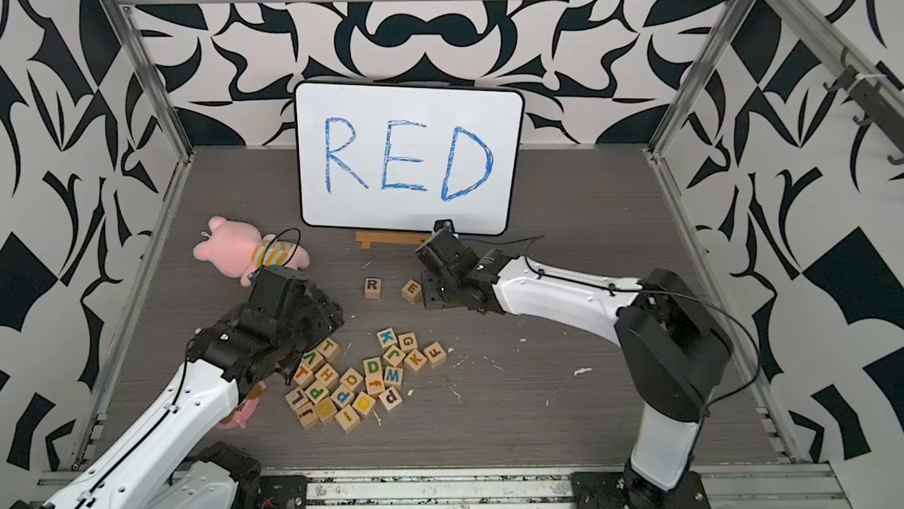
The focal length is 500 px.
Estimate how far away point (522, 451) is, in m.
0.812
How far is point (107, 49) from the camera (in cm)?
99.9
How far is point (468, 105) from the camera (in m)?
0.905
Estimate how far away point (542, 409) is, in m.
0.850
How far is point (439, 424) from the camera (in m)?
0.834
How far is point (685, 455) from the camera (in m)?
0.599
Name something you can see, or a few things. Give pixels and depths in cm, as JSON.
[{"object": "wooden block brown K", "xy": [416, 359], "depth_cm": 86.8}, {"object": "wooden block letter J", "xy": [393, 356], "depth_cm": 87.6}, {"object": "wooden block letter F", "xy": [435, 352], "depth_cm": 87.8}, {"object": "wooden block purple P", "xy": [390, 398], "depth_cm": 83.0}, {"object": "aluminium base rail", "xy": [540, 505], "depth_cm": 76.5}, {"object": "wooden block letter D", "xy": [373, 368], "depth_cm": 86.1}]
